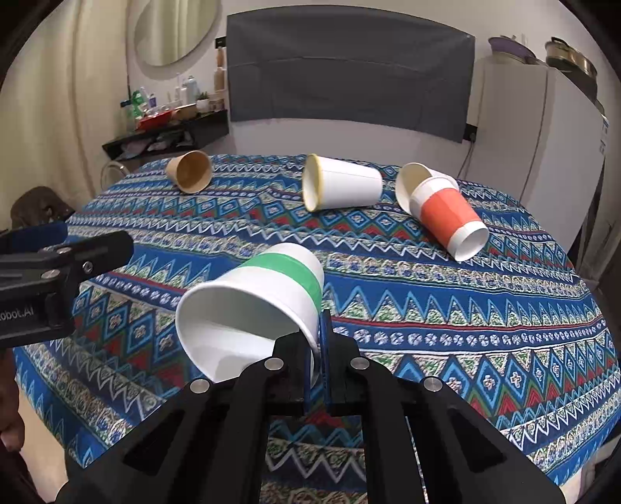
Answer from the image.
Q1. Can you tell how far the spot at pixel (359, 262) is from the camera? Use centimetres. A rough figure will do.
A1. ~24cm

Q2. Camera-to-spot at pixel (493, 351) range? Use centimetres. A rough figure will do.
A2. ~15cm

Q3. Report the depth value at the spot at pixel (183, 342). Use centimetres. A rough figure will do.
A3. ~11cm

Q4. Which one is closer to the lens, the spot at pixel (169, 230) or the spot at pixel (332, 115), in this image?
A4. the spot at pixel (169, 230)

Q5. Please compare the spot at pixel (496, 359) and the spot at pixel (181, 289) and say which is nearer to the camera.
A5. the spot at pixel (496, 359)

